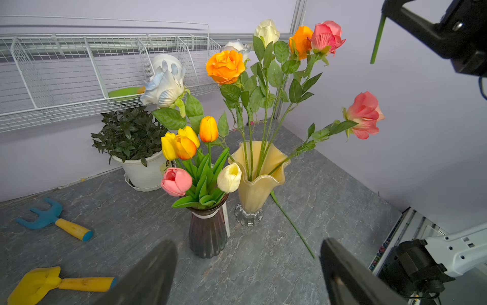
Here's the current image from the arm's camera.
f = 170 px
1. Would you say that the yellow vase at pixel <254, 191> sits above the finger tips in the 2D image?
yep
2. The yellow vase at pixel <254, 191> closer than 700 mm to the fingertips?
yep
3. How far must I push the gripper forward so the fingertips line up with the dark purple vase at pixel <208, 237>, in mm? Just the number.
202
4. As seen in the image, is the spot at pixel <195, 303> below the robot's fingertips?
yep
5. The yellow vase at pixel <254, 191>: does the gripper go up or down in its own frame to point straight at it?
down
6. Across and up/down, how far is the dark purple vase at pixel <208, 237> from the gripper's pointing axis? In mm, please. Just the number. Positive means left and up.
(84, -256)
